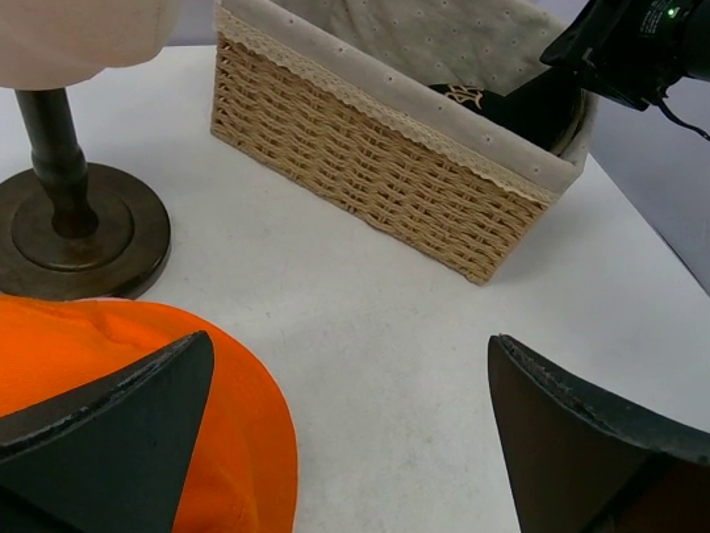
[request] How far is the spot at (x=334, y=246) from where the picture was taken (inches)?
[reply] 21.3
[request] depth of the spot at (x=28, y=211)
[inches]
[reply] 17.3
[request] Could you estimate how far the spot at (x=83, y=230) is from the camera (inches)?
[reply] 17.1
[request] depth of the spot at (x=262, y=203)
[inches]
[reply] 21.5
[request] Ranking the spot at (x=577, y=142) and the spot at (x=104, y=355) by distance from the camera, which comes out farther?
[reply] spot at (x=577, y=142)
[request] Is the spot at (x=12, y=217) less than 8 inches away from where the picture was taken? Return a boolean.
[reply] False
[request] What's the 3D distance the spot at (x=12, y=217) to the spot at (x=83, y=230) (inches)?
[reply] 2.3
